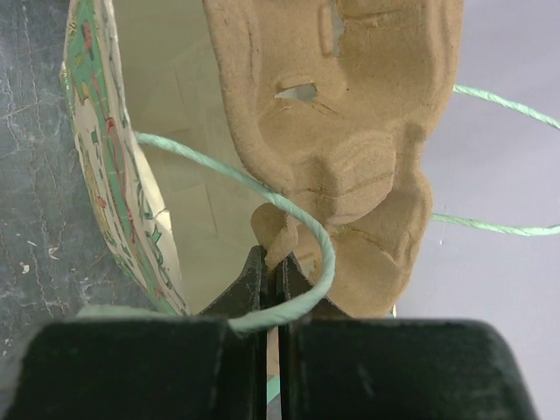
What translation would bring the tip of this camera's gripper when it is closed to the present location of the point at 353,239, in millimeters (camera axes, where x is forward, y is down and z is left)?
(39, -5, -43)

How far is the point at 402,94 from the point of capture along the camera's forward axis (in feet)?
0.47

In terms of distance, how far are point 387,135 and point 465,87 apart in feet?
1.14

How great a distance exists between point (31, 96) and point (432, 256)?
45.7cm

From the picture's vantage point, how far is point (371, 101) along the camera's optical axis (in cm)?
14.7

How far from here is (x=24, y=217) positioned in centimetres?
30.4

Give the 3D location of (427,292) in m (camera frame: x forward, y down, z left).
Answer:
(0.423, 0.102, -0.185)

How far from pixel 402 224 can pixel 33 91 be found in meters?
0.33

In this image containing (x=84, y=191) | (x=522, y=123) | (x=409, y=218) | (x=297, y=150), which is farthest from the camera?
(x=522, y=123)

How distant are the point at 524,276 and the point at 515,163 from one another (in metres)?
0.12

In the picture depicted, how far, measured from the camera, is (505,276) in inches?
14.27

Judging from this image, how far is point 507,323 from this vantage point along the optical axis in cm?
35.9

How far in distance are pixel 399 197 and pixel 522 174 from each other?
0.915ft

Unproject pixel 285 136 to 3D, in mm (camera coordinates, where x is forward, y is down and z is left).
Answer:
(125, -27, -3)

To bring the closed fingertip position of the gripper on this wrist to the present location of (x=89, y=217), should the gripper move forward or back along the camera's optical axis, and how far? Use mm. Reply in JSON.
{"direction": "forward", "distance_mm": 189}

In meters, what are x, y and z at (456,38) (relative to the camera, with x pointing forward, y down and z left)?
(0.132, -0.067, -0.069)

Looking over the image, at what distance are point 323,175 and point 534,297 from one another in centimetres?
34.4

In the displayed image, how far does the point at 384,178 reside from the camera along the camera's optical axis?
13.5cm

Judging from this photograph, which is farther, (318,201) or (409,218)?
(409,218)

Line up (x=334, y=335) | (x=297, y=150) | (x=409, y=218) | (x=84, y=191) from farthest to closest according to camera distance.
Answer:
(x=84, y=191)
(x=409, y=218)
(x=297, y=150)
(x=334, y=335)

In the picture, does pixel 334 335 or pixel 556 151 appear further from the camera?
pixel 556 151

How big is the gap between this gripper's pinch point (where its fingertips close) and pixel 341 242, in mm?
55

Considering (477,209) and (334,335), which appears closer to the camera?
(334,335)

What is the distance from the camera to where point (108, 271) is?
35.3cm

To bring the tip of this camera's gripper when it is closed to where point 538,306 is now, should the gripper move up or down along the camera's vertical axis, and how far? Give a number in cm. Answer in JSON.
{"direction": "down", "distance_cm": 7.5}

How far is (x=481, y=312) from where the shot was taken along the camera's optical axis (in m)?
0.38

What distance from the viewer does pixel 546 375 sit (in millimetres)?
332
